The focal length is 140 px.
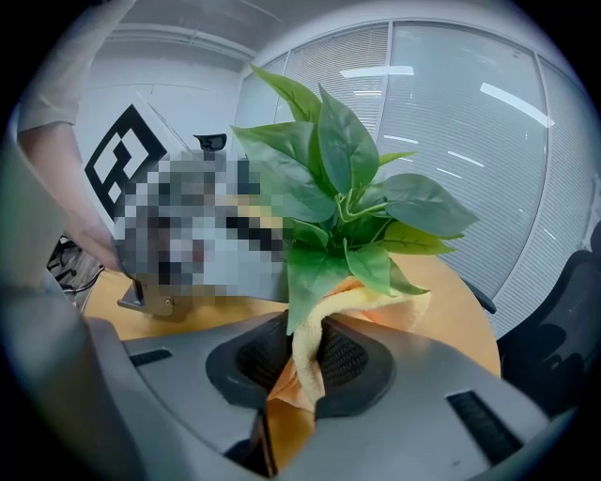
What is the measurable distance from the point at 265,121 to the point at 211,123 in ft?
3.82

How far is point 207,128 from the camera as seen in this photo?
1.65 m

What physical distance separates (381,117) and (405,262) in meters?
0.91

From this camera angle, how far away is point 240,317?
174 millimetres

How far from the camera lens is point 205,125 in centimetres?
161.2

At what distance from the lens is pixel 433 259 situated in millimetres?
420

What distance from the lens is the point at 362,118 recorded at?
739 mm

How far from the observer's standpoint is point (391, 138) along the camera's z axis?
2.241ft

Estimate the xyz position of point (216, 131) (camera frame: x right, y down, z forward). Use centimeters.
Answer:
(-137.2, -171.7, 174.8)

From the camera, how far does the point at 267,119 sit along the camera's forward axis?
1.30 meters

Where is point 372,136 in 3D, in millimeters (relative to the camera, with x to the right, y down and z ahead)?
(447, -656, 739)

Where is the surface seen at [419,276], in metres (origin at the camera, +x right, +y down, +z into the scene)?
(0.319, 0.102, 0.318)

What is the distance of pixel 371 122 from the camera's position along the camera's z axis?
71.4 centimetres

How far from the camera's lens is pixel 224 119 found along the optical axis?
1.72m
